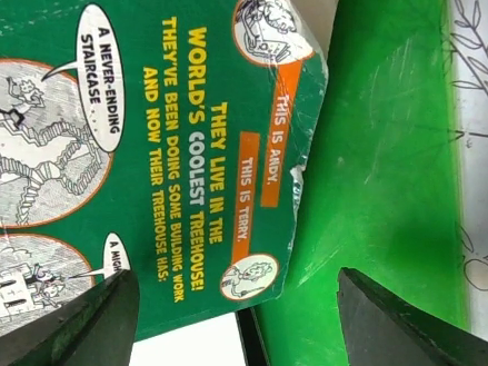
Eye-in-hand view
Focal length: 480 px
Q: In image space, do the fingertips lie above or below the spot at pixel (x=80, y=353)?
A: above
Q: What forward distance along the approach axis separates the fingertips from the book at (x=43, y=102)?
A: 7 millimeters
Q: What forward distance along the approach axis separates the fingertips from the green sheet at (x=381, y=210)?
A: 13 millimeters
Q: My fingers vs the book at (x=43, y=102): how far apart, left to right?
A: left: 43 millimeters
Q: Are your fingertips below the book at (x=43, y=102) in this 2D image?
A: yes
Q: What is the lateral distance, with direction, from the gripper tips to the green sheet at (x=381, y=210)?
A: right: 44 millimeters
